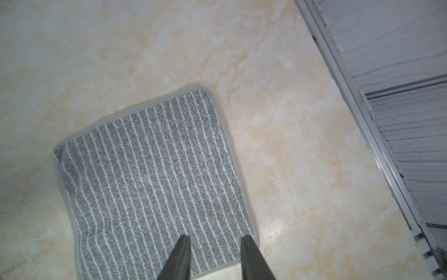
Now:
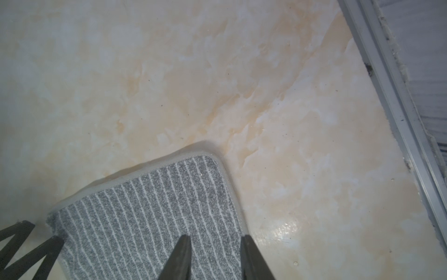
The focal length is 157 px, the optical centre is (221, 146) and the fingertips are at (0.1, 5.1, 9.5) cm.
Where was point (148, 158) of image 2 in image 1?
[153, 95]
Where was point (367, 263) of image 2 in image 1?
[324, 173]
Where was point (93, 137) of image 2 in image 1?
[106, 79]
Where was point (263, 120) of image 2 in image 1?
[244, 65]
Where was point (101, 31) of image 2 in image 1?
out of view
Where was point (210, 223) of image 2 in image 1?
[205, 145]
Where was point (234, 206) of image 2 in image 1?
[224, 130]
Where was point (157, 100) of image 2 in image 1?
[163, 50]
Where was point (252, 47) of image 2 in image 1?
[235, 16]
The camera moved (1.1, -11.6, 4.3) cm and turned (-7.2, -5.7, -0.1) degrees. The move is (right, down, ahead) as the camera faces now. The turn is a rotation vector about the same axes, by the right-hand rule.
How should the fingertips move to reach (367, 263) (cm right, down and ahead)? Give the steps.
Match in image 1: (324, 173)
Lens distortion: small
Corrected for the turn = (324, 173) rotated by (7.2, 5.7, 0.1) degrees = (346, 154)
Disparity in y = 154 - 263 = -109 px
Pixels from centre = 154 - 146 = 8 px
Depth = (focal length * move down - pixels from centre * move ahead) / disparity = (157 * (-11.6) - 8 * 4.3) / (-109) = (-1821.2 - 34.4) / (-109) = -1855.6 / (-109) = 17.0 cm
Right of the camera ~ 15.9 cm
Down from the camera ~ 11.8 cm
Offset = (right, down, depth) - fingertips = (15.9, 11.8, 17.0) - (0.1, 5.1, 9.5) = (15.8, 6.7, 7.5) cm
Between the fingers? no
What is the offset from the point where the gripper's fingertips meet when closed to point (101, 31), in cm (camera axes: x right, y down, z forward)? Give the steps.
Match in image 1: out of view, so can't triangulate
Depth ~ 18.5 cm
Right of the camera ~ -14.2 cm
Down from the camera ~ -12.7 cm
Offset = (right, down, depth) - fingertips = (-14.2, -12.7, 18.5) - (0.1, 5.1, 9.5) = (-14.3, -17.8, 9.0) cm
Between the fingers? no
